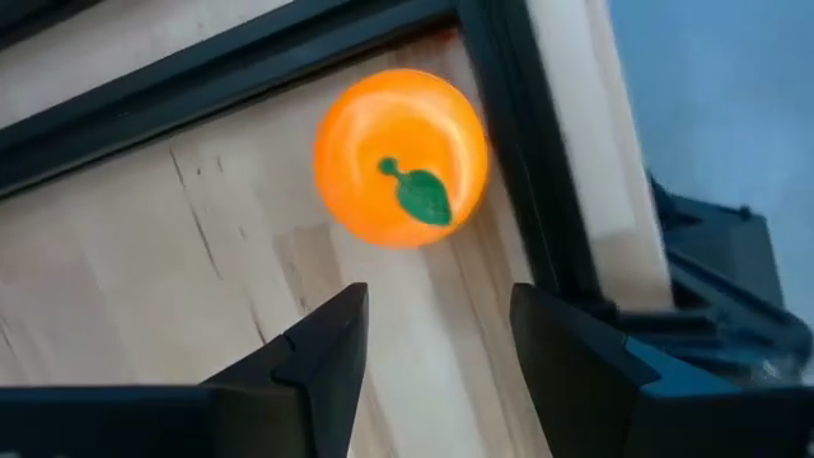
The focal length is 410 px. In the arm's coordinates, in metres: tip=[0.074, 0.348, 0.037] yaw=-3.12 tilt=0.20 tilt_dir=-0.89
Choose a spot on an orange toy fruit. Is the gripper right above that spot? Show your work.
Orange toy fruit: pixel (401, 155)
Going straight down, the gripper lands at: (453, 259)
Error right in the picture ≈ -0.012 m
Error up in the picture ≈ 0.038 m
Picture right, in the arm's axes = (cos(yaw), sin(yaw)) = (cos(-3.12), sin(-3.12)) = (-1.000, -0.022)
Picture up, in the arm's axes = (-sin(yaw), cos(yaw)) = (0.022, -1.000)
Move = error right × picture right + error up × picture up = -0.012 × (-1.000, -0.022) + 0.038 × (0.022, -1.000) = (0.013, -0.038) m
Goal = tip + move = (0.074, 0.348) + (0.013, -0.038) = (0.087, 0.310) m
Length of the move = √(0.013² + (-0.038)²) = 0.040 m
Lined up (within 0.02 m)? 0.040 ≥ 0.02, so no
